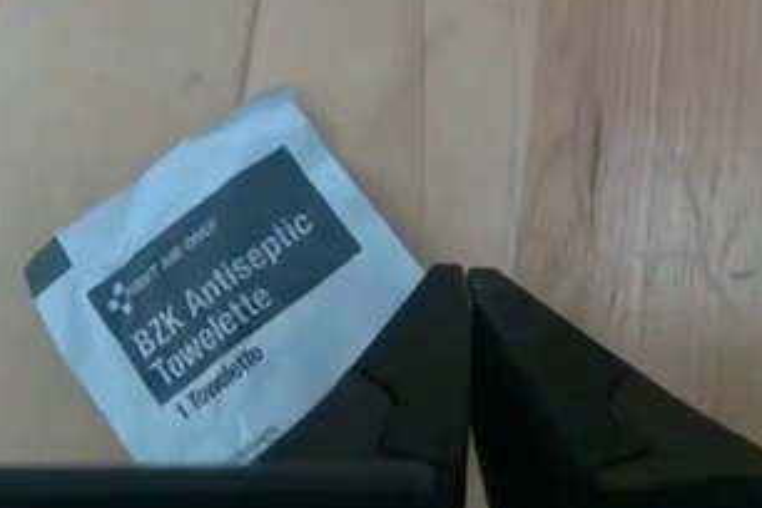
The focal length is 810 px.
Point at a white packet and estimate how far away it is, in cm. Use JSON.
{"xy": [225, 282], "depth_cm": 12.0}
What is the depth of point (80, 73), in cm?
12.6
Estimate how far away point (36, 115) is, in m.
0.126
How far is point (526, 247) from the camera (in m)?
0.119
